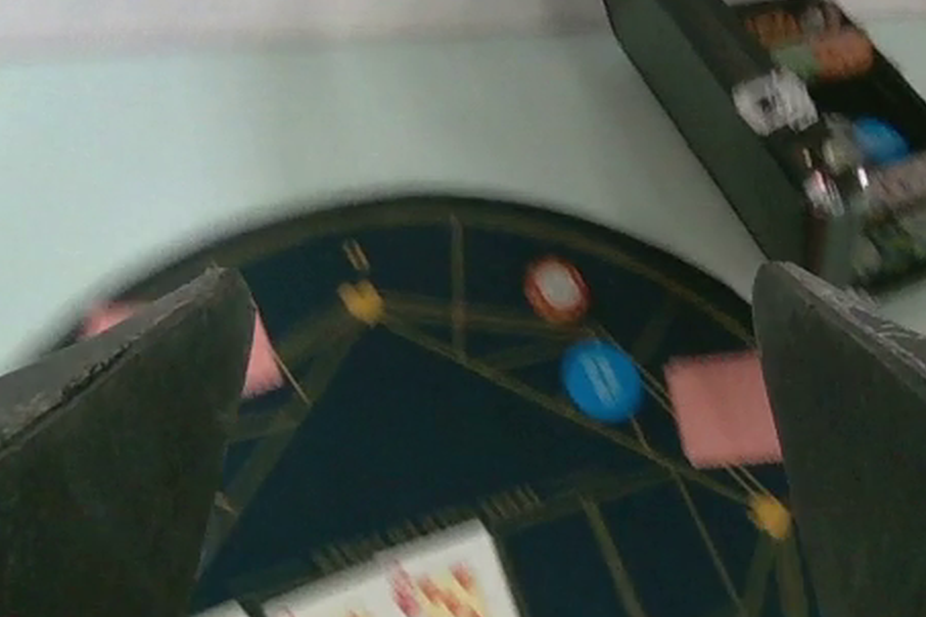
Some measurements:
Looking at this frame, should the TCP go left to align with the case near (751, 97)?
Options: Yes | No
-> No
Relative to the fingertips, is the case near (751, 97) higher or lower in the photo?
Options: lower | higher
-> higher
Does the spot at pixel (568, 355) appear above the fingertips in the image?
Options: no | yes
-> no
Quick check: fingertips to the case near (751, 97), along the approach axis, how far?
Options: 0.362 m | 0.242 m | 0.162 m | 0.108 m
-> 0.242 m
